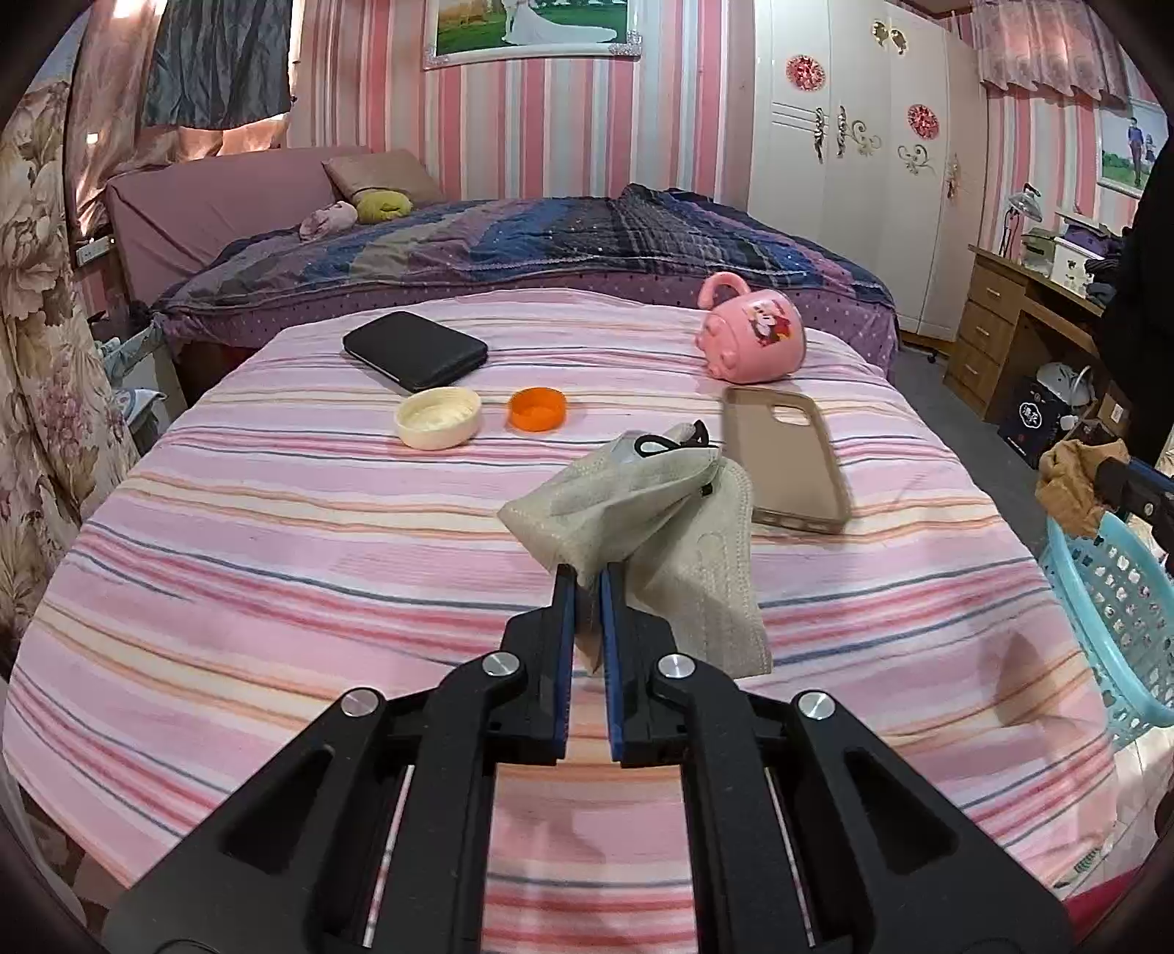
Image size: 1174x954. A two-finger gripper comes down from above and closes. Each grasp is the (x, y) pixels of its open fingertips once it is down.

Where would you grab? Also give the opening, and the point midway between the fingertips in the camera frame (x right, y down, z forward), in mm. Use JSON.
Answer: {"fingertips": [[382, 434], [497, 412]], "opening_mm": 81, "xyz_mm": [-100, -30, 296]}

